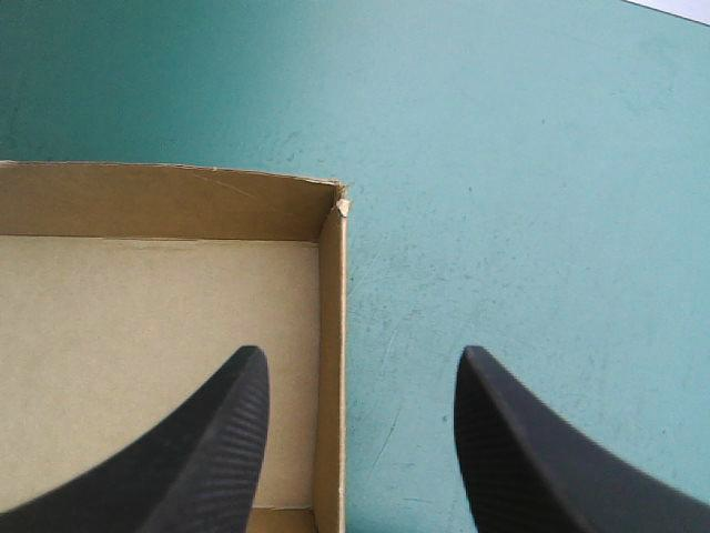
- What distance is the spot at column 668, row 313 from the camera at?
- 41.6 centimeters
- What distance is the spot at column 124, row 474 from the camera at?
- 7.2 centimeters
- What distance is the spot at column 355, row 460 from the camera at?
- 36.8 centimeters
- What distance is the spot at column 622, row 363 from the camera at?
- 40.2 centimeters
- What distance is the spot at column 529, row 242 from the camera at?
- 41.9 centimeters
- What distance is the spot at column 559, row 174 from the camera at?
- 43.6 centimeters
